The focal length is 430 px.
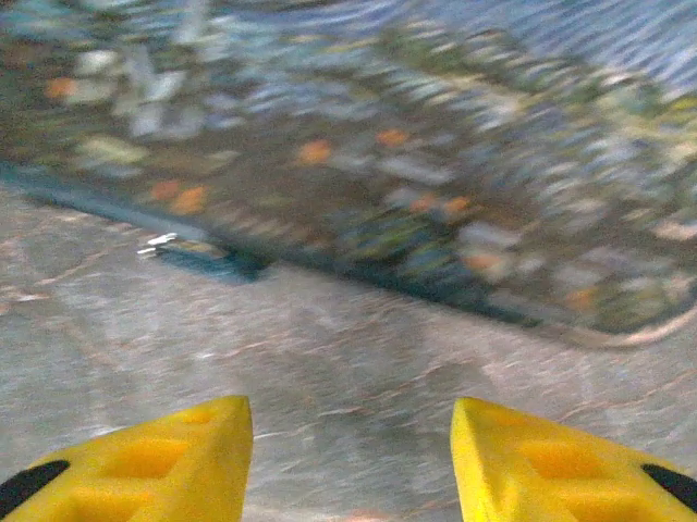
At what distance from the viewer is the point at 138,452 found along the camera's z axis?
0.071 m

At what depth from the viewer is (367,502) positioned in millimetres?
123

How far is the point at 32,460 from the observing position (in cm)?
13.0

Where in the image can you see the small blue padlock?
[207,259]

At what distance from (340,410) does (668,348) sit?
0.316 feet

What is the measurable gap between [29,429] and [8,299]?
4.1 centimetres

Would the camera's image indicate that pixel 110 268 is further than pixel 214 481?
Yes

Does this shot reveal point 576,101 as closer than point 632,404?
Yes

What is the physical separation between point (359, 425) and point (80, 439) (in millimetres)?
86

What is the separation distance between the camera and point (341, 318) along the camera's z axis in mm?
127

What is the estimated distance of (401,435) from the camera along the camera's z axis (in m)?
0.124

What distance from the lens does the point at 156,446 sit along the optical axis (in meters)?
0.071

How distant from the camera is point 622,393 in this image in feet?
0.398

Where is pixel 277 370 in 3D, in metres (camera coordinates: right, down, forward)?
(-0.023, 0.034, 0.127)

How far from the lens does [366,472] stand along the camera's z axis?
0.124 m

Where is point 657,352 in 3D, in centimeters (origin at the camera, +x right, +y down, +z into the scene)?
(8.8, 2.8, 12.1)

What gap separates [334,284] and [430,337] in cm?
3.2
